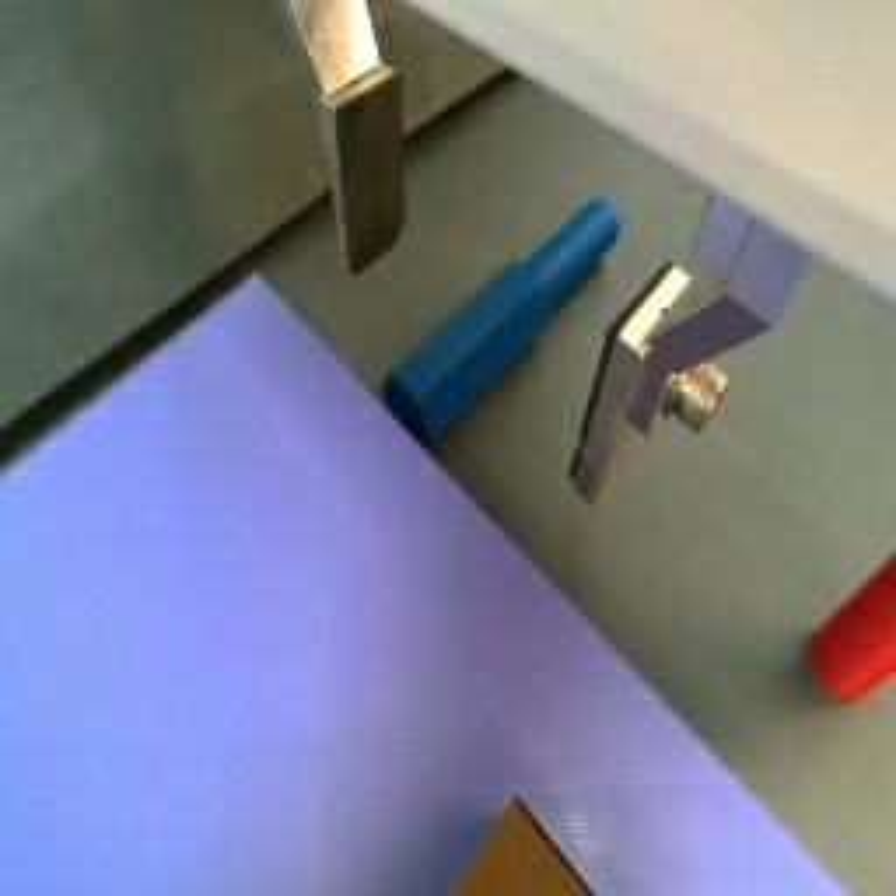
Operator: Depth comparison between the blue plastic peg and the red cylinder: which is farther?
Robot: The blue plastic peg
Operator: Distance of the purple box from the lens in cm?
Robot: 8.9 cm
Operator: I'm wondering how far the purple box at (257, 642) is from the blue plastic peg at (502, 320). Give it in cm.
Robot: 10.9 cm
